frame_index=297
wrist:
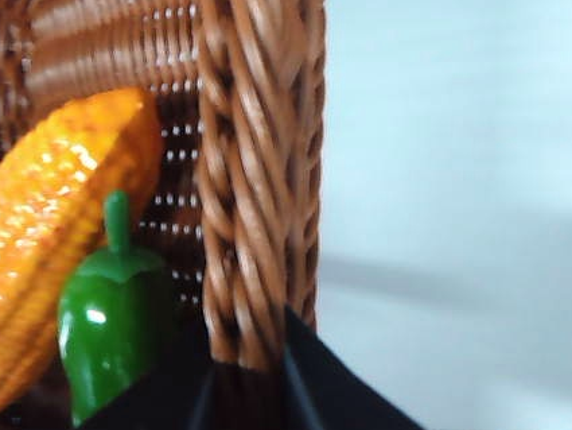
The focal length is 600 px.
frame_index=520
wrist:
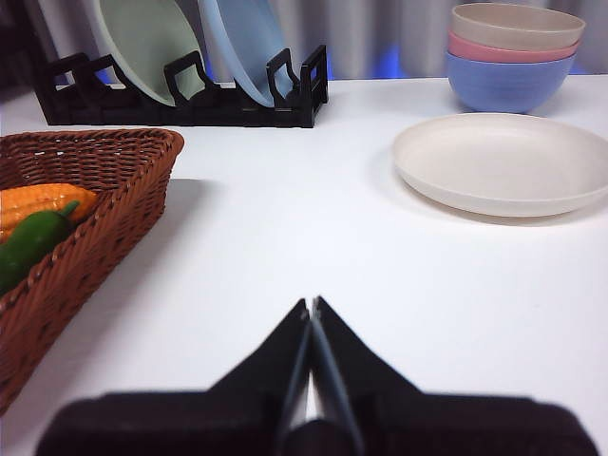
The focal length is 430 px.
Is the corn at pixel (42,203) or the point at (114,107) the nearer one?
I'd say the corn at pixel (42,203).

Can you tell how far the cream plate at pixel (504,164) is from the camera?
Close to 0.422 m.

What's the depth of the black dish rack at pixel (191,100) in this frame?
Roughly 0.590 m.

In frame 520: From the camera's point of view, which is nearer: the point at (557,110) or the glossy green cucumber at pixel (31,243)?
the glossy green cucumber at pixel (31,243)

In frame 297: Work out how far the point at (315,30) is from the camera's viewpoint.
It's about 0.132 m away.

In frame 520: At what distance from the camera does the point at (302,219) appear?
0.375 m from the camera.

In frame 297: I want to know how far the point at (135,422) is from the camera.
That's 0.081 m.

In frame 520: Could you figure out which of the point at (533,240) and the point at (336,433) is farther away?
The point at (533,240) is farther.

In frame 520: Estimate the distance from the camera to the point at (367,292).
The camera is 0.291 m from the point at (367,292).

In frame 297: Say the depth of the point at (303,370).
It's roughly 0.098 m from the lens.

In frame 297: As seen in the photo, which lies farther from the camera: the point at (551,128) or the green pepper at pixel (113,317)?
The point at (551,128).

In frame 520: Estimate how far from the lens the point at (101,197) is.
Looks like 0.404 m.

